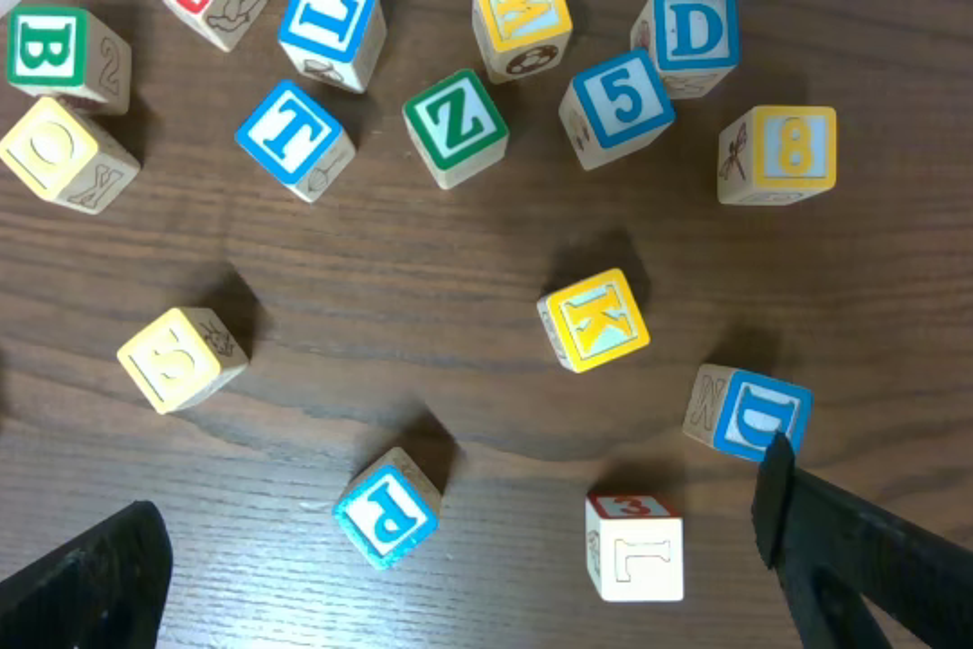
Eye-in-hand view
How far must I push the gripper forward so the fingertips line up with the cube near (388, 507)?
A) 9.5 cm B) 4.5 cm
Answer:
A)
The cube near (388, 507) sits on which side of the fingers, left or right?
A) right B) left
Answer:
B)
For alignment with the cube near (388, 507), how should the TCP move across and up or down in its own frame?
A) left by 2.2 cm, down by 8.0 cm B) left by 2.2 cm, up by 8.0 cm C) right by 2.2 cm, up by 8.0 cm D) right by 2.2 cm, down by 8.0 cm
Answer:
A)
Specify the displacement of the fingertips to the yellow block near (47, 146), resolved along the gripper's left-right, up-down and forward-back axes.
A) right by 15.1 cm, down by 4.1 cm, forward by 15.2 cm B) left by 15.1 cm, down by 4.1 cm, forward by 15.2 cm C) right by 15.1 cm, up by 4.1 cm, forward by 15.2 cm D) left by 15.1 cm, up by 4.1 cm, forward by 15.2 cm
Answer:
D)
